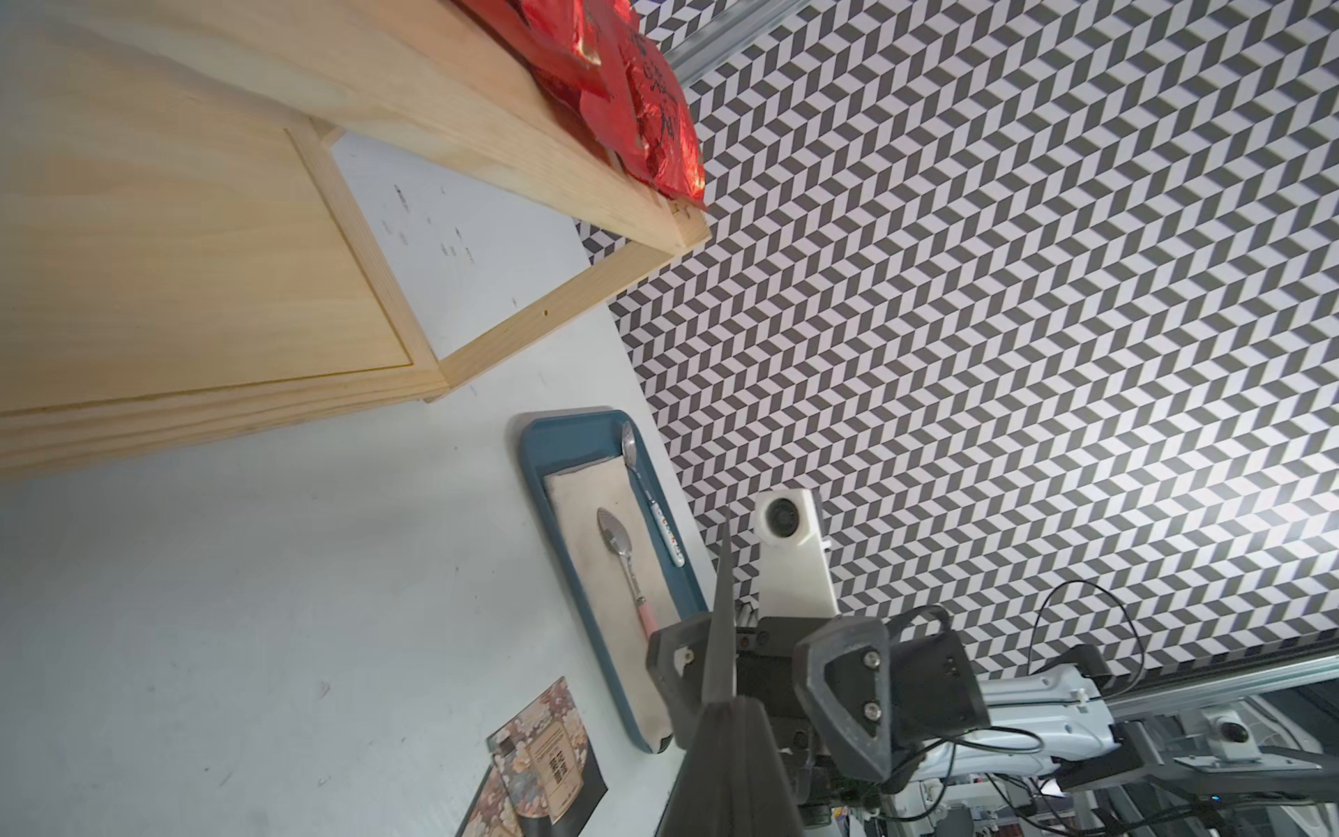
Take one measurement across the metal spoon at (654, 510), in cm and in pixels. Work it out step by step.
Physical span ≈ 18.1 cm
Endpoints: (622, 428), (677, 566)
Apparent span = √((677 − 622)² + (566 − 428)²) = 149 px
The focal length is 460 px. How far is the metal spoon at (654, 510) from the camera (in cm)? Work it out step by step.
Distance from the camera = focal length × physical span / apparent span = 460 × 18.1 / 149 = 55.9 cm
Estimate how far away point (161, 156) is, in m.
0.229
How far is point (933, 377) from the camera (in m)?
0.644
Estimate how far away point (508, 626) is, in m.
0.341
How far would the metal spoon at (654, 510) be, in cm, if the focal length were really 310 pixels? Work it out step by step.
Distance from the camera = focal length × physical span / apparent span = 310 × 18.1 / 149 = 37.7 cm
